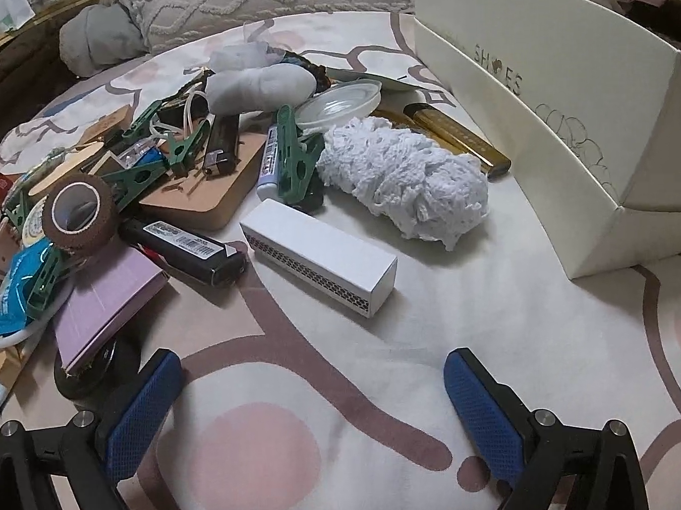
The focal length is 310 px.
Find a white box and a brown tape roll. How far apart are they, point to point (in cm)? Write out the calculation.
White box: pixel (346, 267), depth ≈ 10.7 cm
Brown tape roll: pixel (79, 214), depth ≈ 12.8 cm
Gap across the image ≈ 13.6 cm
Depth gap = 12.8 − 10.7 = 2.1 cm
Total distance = √(gap across the image² + depth gap²) = √(13.6² + 2.1²) = 13.8 cm
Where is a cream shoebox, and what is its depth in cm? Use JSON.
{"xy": [553, 96], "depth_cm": 9.8}
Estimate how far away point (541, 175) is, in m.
0.124
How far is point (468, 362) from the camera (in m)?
0.087
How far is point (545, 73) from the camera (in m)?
0.098
